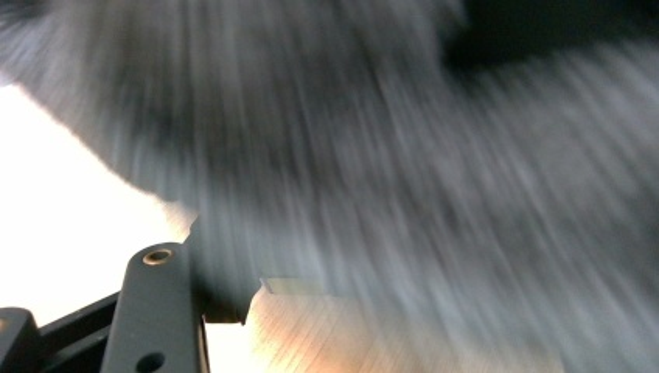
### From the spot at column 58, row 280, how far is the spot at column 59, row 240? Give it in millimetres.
33 millimetres

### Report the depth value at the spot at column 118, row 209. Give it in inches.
Somewhere near 9.2 inches.

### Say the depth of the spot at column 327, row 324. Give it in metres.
Maybe 0.165 metres.

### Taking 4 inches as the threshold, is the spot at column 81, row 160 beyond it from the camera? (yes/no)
Yes

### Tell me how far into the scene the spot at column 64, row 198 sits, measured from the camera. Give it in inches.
Depth: 9.7 inches.

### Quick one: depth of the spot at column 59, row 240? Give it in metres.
About 0.221 metres from the camera.

